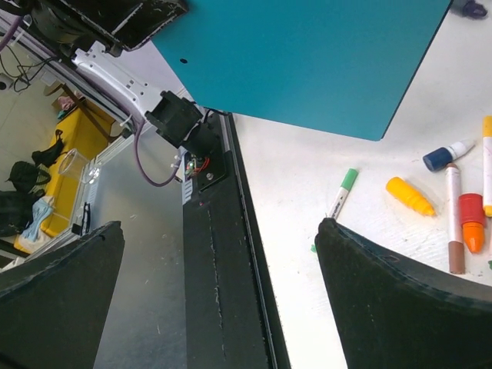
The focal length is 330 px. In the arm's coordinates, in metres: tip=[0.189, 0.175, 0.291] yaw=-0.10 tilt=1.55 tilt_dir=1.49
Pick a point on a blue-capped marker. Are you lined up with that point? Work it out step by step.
Blue-capped marker: at (436, 161)
Going straight down, the gripper lands at: (397, 344)
Offset right in the image ≈ 0.100 m
Offset up in the image ≈ 0.172 m
Image right, in the arm's axes = (cos(yaw), sin(yaw)) = (cos(-0.10), sin(-0.10)) = (0.995, -0.100)
Image up, in the arm's axes = (-sin(yaw), cos(yaw)) = (0.100, 0.995)
Move = offset right × image right + offset up × image up = 0.100 × (0.995, -0.100) + 0.172 × (0.100, 0.995) = (0.117, 0.161) m
Goal = tip + move = (0.189, 0.175) + (0.117, 0.161) = (0.306, 0.336) m
Length of the move = √(0.117² + 0.161²) = 0.199 m
Lined up (within 0.02 m)? 0.199 ≥ 0.02, so no
